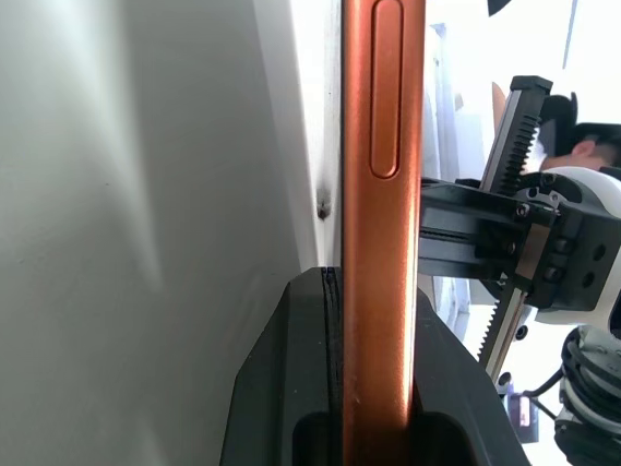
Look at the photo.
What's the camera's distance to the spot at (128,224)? 0.078 meters
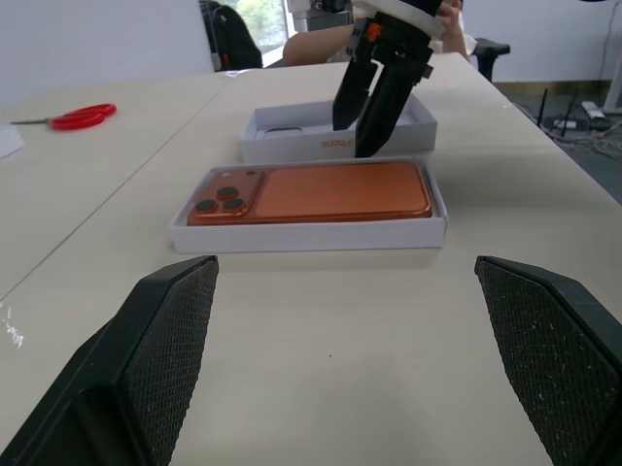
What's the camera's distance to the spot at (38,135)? 0.517 meters
